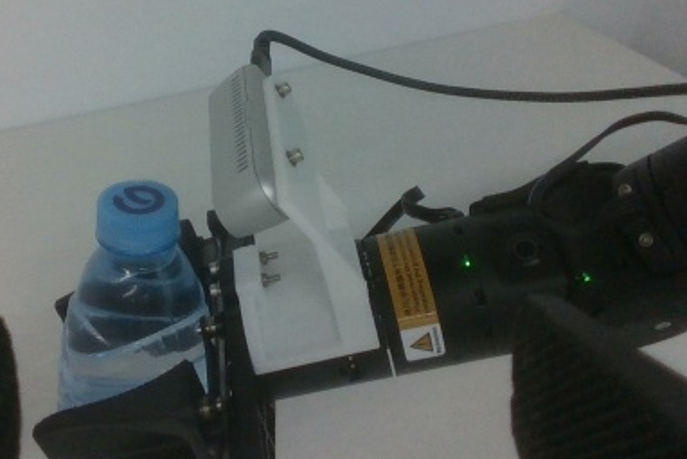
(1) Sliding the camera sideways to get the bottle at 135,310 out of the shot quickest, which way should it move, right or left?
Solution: right
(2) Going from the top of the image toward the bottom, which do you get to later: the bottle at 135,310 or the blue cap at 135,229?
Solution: the bottle
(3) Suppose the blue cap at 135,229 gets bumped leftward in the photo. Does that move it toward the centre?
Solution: no
